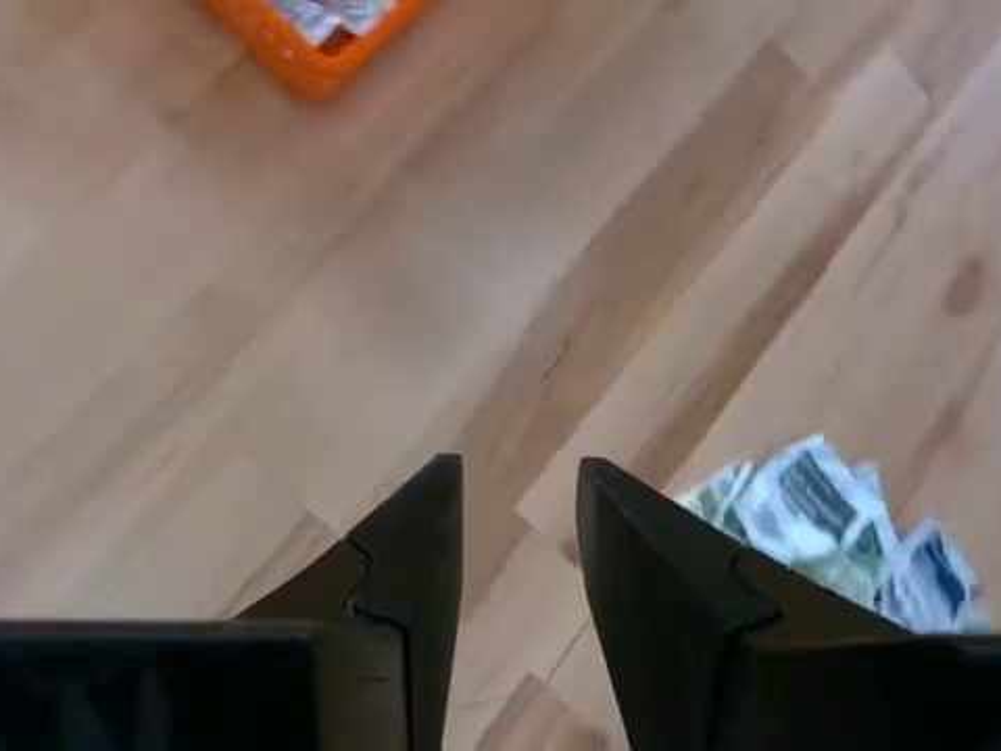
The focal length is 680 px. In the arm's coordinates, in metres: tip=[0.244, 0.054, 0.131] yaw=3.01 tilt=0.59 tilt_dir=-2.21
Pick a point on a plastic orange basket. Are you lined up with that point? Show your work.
Plastic orange basket: pixel (315, 71)
Where the gripper would land: (373, 494)
Offset right in the image: about -0.027 m
Offset up in the image: about 0.130 m
Image right, in the arm's axes = (cos(yaw), sin(yaw)) = (cos(3.01), sin(3.01)) = (-0.991, 0.131)
Image up, in the arm's axes = (-sin(yaw), cos(yaw)) = (-0.131, -0.991)
Move = offset right * image right + offset up * image up = -0.027 * (-0.991, 0.131) + 0.130 * (-0.131, -0.991) = (0.010, -0.132) m
Goal = tip + move = (0.244, 0.054) + (0.010, -0.132) = (0.254, -0.078) m
Length of the move = sqrt(0.010^2 + (-0.132)^2) = 0.132 m
Lined up (within 0.02 m)? 0.132 >= 0.02, so no
